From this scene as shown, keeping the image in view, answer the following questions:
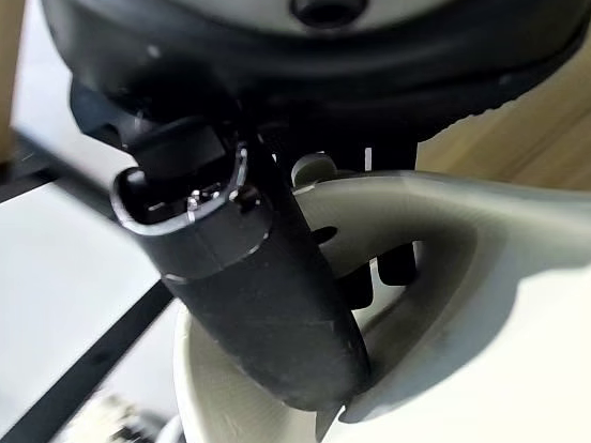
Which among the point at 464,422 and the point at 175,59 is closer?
the point at 175,59

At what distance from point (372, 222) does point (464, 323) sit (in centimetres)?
3.7

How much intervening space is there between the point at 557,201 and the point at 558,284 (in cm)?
1.9

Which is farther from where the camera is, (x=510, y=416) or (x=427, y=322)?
(x=427, y=322)

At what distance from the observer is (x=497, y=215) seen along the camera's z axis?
80 millimetres

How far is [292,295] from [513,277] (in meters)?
0.059

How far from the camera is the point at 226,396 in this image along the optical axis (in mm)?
91

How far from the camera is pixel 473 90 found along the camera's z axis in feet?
0.188

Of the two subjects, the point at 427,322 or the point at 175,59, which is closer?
the point at 175,59

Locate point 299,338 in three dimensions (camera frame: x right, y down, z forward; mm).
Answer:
(1, 26, 72)

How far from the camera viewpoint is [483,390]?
0.077 meters

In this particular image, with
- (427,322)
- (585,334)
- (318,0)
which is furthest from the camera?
(427,322)

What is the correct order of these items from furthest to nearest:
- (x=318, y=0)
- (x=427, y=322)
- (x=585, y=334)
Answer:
(x=427, y=322) → (x=585, y=334) → (x=318, y=0)

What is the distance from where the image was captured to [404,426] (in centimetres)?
8.5

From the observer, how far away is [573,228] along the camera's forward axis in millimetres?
73

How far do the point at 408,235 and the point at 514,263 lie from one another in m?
0.029

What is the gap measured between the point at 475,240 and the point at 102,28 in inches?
3.64

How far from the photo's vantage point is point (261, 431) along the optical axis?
0.093 meters

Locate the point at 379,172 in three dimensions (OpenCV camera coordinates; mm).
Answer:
(22, -13, 84)

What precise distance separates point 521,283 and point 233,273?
71mm

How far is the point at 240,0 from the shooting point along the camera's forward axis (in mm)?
44

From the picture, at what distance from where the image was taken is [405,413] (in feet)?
0.284

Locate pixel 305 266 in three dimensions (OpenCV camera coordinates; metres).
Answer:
(0.002, 0.009, 0.065)
